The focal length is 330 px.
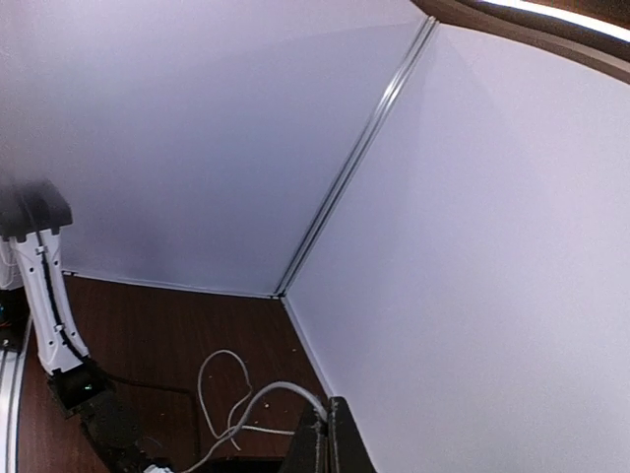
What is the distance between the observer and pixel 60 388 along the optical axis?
0.978ft

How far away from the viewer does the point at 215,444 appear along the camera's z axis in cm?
54.3

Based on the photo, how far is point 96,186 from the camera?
645mm

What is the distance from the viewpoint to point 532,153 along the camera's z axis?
513 mm

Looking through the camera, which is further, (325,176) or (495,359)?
(325,176)

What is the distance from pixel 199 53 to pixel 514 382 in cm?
86.1

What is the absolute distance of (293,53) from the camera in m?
0.666

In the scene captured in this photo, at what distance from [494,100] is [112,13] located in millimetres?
778

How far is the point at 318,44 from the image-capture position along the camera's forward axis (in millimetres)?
674

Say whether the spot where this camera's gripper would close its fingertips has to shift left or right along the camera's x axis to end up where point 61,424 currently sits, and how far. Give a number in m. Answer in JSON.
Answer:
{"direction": "left", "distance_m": 0.459}

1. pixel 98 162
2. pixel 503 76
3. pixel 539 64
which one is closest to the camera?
pixel 539 64

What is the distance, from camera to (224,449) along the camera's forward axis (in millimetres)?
542

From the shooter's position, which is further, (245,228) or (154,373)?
(245,228)

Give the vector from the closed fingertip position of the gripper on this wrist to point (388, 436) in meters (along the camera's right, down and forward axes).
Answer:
(0.154, 0.404, 0.564)

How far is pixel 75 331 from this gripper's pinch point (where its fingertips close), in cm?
39.4

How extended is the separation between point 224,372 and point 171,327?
170 mm

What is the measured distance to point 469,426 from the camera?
51.5 centimetres

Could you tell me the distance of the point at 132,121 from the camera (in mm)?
604

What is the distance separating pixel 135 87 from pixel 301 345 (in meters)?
0.777

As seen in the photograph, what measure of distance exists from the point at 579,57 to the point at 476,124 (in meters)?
0.265

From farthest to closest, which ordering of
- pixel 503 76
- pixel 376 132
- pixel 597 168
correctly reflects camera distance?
pixel 376 132
pixel 503 76
pixel 597 168

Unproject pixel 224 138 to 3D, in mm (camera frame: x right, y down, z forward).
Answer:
(-217, -219, 723)

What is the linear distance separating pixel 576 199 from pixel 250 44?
68.9 centimetres

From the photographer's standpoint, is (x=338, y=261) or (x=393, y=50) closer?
(x=393, y=50)

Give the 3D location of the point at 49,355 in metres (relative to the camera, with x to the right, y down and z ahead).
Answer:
(-0.330, 0.147, 0.296)

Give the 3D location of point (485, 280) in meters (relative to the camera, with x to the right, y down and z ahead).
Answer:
(0.306, 0.084, 0.561)

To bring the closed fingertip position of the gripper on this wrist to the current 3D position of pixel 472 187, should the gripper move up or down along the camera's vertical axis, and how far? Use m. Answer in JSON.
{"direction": "up", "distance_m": 0.148}
